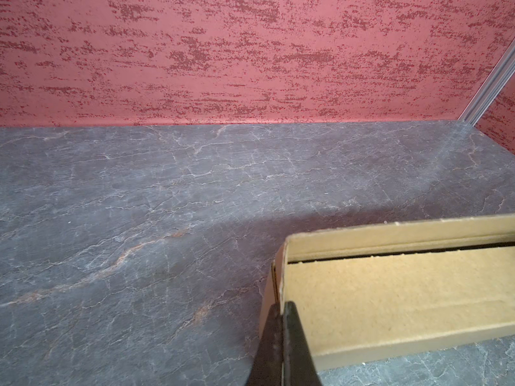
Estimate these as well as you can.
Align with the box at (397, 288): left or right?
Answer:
right
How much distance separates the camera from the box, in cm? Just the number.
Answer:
12.7
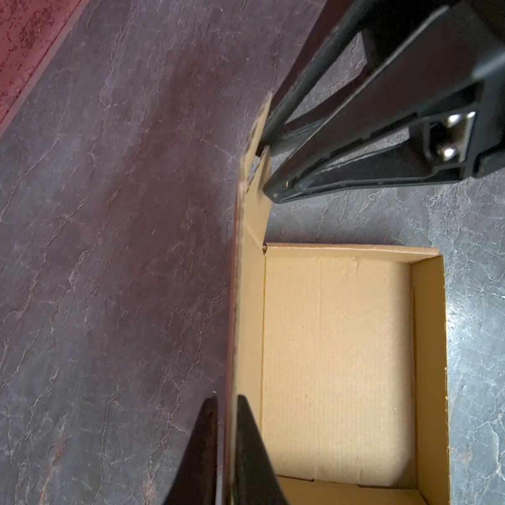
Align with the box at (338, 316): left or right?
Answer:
right
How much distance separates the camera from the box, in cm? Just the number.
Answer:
25.5
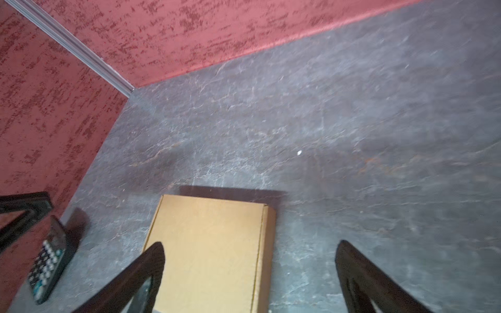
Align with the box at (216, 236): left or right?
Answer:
left
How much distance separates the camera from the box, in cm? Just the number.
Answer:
23.8
